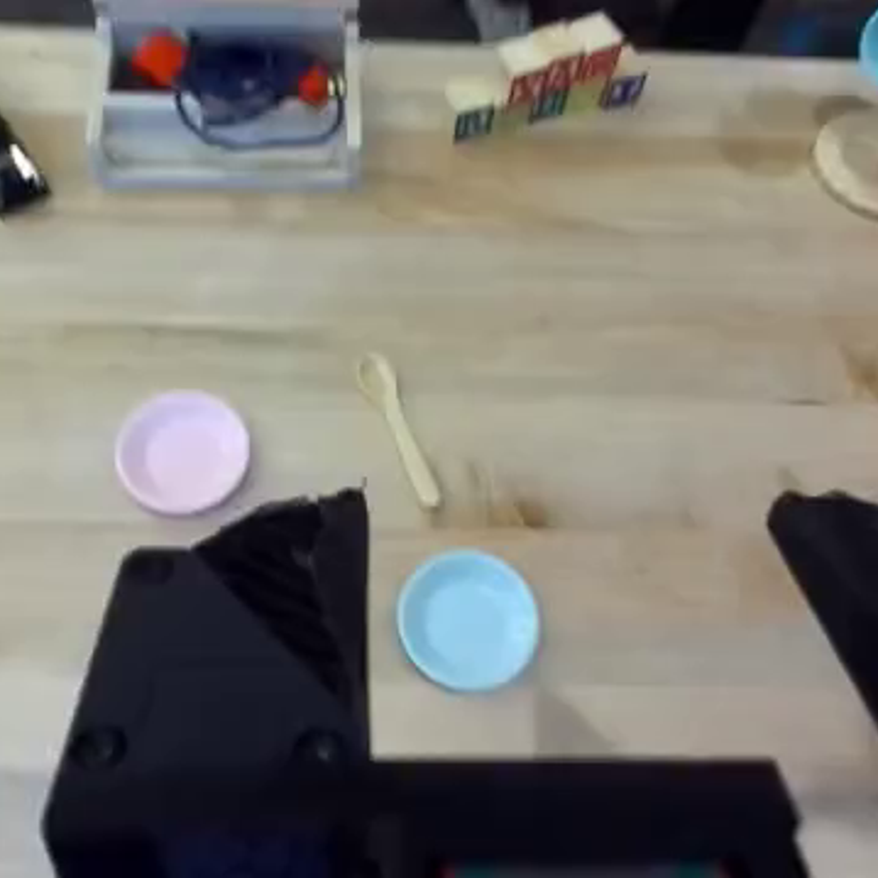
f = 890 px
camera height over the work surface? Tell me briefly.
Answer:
It's 50.0 cm up.
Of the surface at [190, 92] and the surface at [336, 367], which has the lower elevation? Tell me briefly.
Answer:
It's the surface at [336, 367].
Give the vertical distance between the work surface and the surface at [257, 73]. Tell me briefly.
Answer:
Its height is 4.9 cm.
